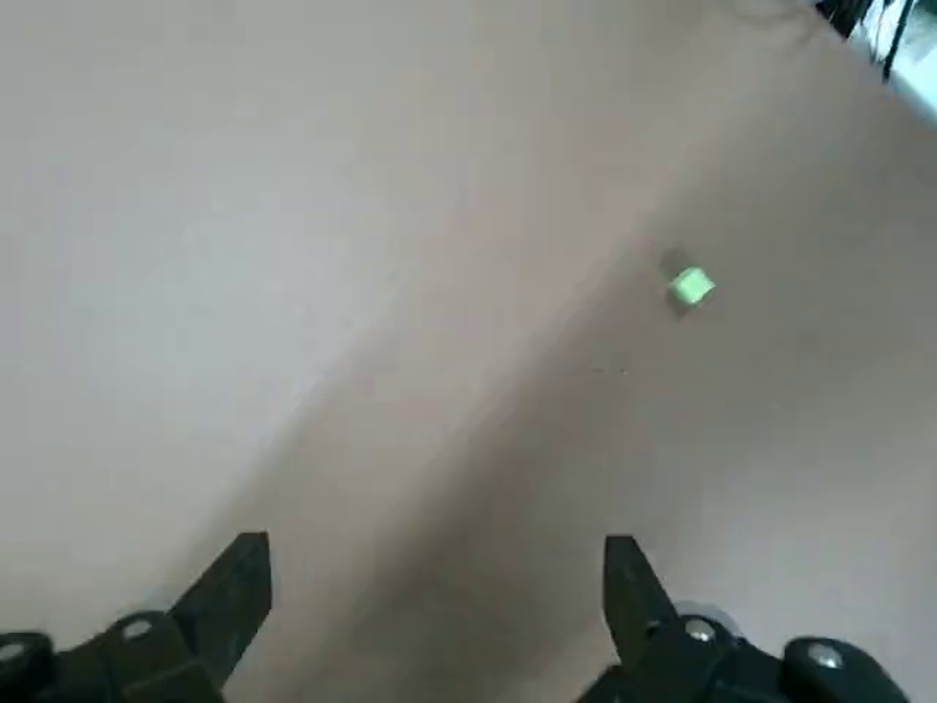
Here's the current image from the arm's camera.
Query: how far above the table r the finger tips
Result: 33.0 cm
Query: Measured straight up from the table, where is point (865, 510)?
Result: 0.0 cm
